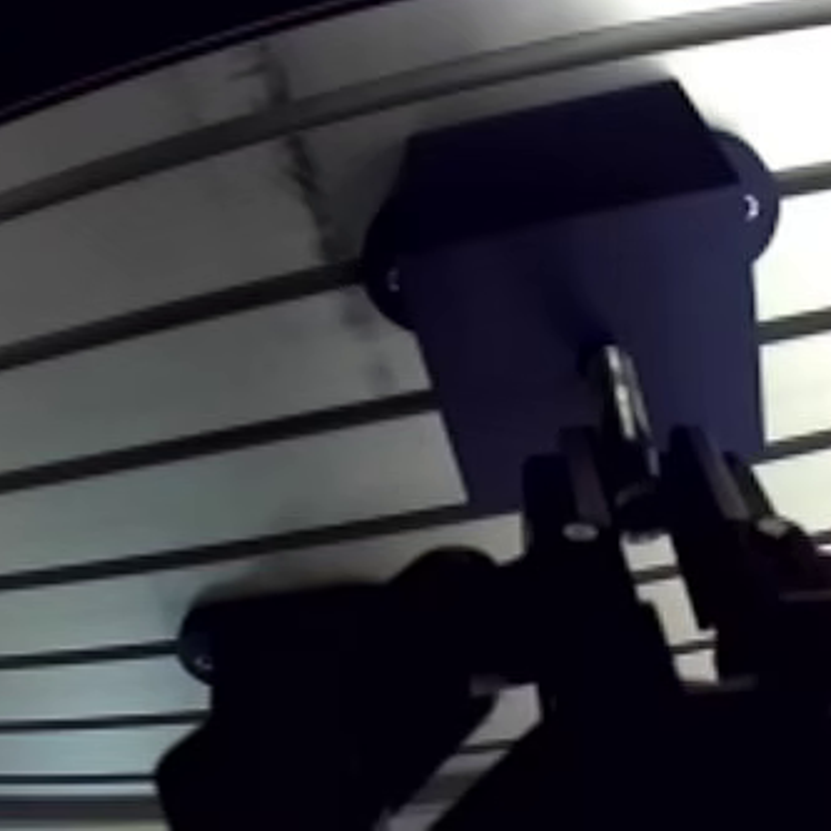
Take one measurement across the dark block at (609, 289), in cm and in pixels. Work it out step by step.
Actual span ≈ 7.6 cm
Edges: (408, 330), (758, 260)
Span in pixels = √((758 − 408)² + (330 − 260)²) = 357 px
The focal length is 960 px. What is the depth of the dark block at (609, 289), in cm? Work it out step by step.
Distance = focal length × actual span ÷ span in pixels = 960 × 7.6 ÷ 357 = 20.4 cm
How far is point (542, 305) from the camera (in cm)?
20.2
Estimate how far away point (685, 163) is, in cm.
19.9
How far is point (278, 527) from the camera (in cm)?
33.6
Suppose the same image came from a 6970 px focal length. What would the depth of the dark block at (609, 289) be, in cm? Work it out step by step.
Distance = focal length × actual span ÷ span in pixels = 6970 × 7.6 ÷ 357 = 148.4 cm
